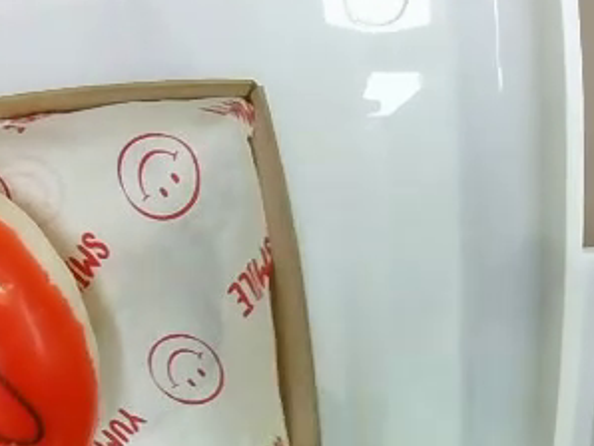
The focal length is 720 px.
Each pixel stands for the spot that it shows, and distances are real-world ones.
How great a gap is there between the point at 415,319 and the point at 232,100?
5.9 centimetres

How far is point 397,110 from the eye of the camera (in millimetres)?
140

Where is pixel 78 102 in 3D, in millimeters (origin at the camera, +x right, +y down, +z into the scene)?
(-41, -24, 133)

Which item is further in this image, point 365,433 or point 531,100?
point 365,433

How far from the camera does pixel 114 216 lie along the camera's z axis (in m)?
0.145

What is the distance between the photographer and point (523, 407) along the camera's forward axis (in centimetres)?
14.9

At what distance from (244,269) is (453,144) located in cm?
4.9

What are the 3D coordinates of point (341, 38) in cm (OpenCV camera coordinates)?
(0.9, -3.6, 13.7)

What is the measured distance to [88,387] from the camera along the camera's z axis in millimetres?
135

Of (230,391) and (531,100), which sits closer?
(531,100)

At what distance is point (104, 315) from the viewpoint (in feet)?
0.496

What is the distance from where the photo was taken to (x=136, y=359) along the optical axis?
6.05 inches

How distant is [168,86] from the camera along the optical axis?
0.435 ft

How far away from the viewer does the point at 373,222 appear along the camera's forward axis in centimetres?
14.6

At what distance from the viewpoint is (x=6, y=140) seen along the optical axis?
140 mm

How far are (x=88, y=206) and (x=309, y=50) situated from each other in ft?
0.179

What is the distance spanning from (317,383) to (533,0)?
91mm

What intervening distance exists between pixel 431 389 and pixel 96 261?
7.7 centimetres

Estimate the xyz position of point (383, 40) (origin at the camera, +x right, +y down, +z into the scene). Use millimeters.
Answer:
(17, -36, 137)

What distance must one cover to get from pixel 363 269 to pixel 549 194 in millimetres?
41
